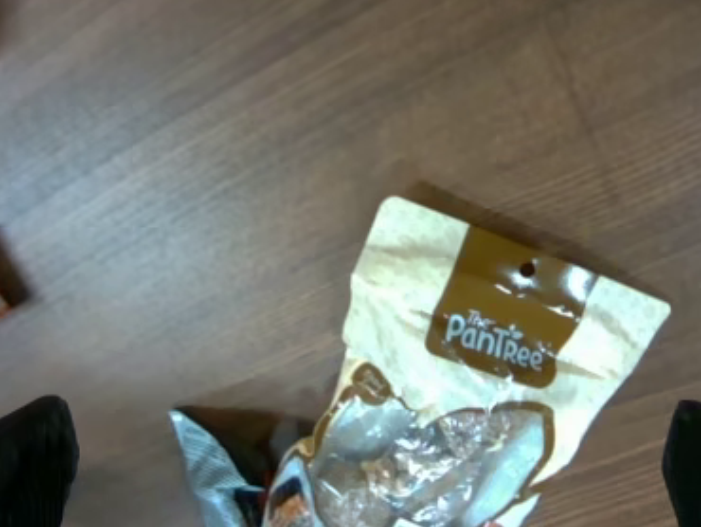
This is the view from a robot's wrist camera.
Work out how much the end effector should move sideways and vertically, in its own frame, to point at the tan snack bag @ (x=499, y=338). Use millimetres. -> 62 mm right, 112 mm down.
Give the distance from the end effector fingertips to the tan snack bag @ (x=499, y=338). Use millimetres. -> 214 mm.
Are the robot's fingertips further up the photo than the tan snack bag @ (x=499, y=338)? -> No.
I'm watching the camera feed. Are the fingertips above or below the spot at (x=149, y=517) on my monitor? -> Above.
